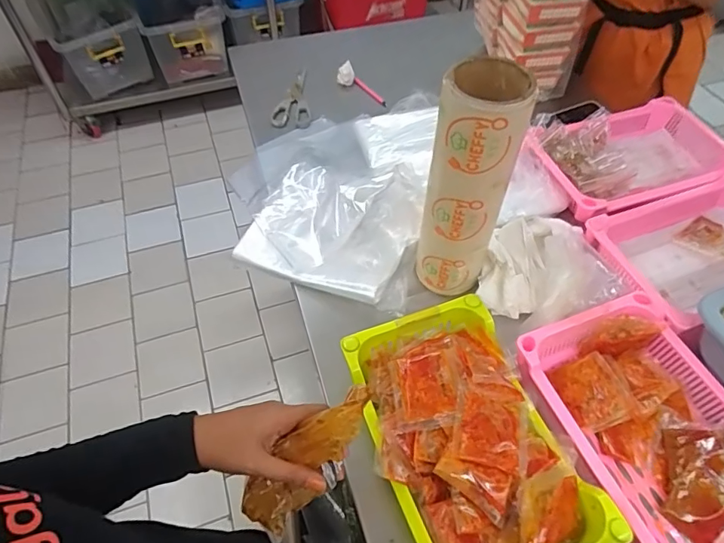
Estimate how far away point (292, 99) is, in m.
0.920
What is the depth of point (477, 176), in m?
0.533
